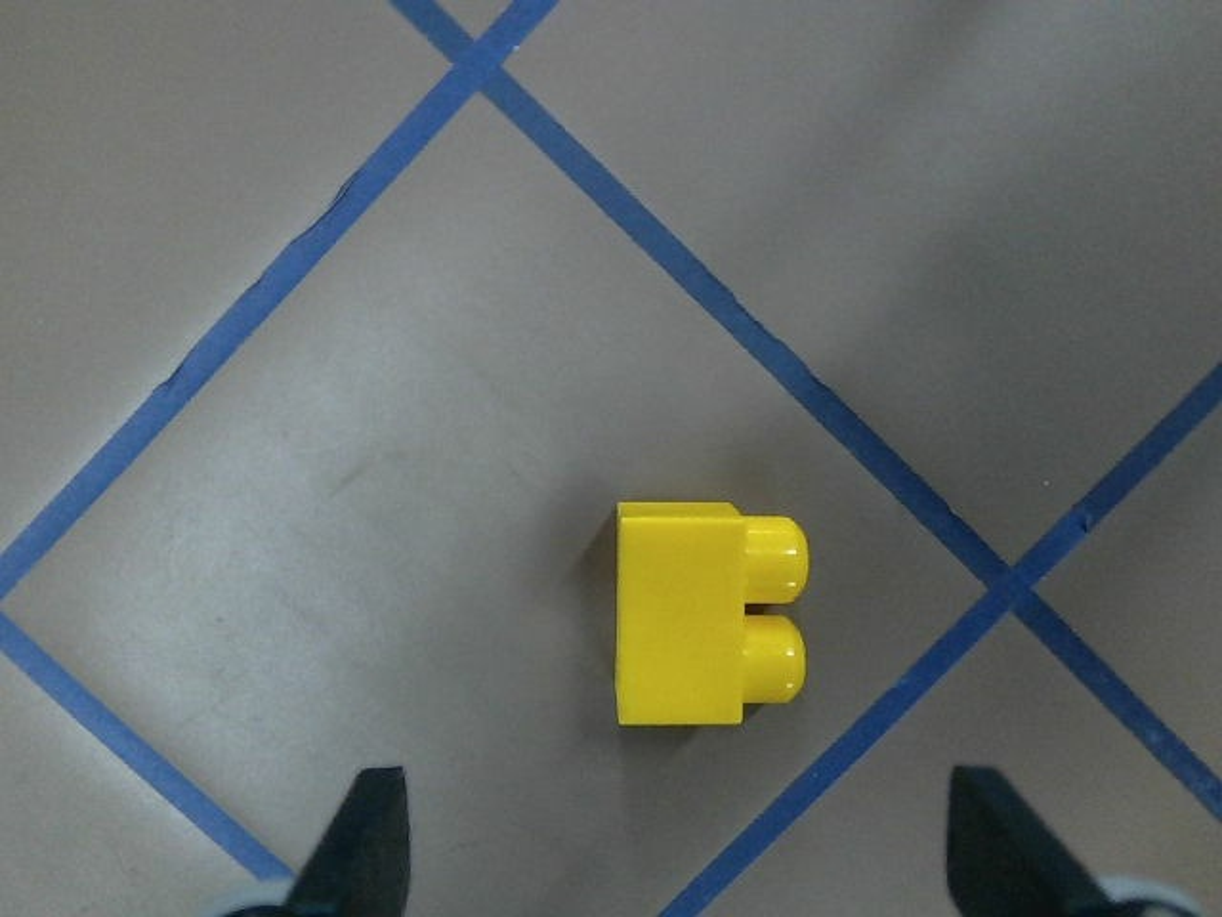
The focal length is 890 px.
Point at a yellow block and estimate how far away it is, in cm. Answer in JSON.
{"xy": [697, 658], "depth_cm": 26.1}
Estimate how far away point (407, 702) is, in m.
0.292
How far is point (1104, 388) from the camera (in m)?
0.287
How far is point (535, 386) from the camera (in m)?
0.283
